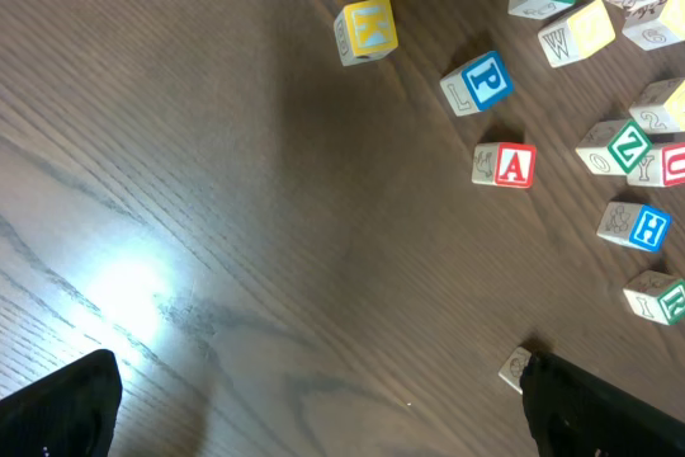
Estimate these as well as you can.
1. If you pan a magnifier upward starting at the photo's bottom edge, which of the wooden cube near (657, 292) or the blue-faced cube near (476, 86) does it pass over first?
the wooden cube
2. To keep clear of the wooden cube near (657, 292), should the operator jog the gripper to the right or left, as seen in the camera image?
left
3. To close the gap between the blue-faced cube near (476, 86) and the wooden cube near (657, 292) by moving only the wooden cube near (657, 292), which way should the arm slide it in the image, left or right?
left
